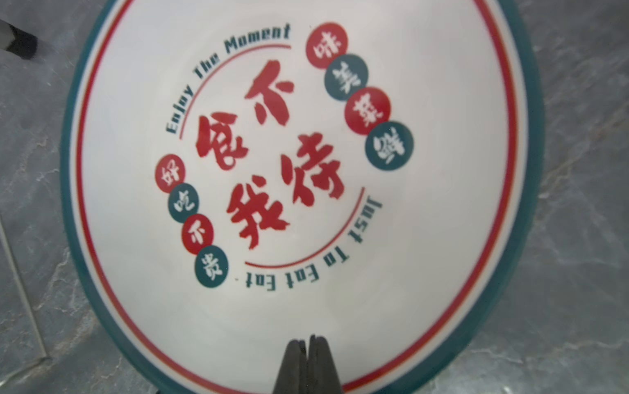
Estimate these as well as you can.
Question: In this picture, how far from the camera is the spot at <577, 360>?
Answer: The depth is 9.7 cm.

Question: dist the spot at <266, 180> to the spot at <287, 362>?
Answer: They're about 7.0 cm apart.

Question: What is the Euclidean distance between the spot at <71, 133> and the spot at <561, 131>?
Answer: Approximately 21.3 cm.

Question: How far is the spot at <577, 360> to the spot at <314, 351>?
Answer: Just about 9.1 cm.

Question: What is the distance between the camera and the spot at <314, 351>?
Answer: Close to 8.4 cm.

